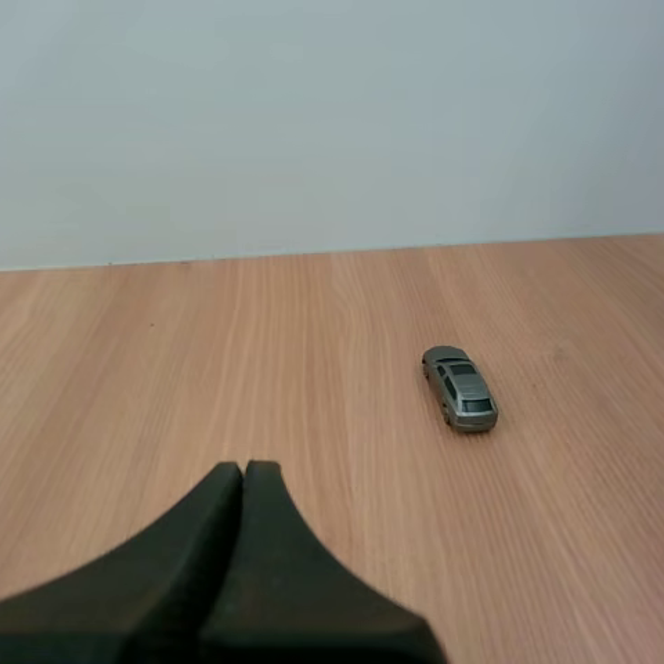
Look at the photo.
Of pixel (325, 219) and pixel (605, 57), pixel (605, 57) is higher.
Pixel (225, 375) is zero centimetres above the table.
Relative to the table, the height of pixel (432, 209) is three centimetres.
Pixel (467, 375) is two centimetres above the table.
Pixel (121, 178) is eight centimetres above the table.
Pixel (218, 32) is eighteen centimetres above the table.
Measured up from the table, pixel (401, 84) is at fourteen centimetres.
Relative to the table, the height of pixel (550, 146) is eight centimetres.
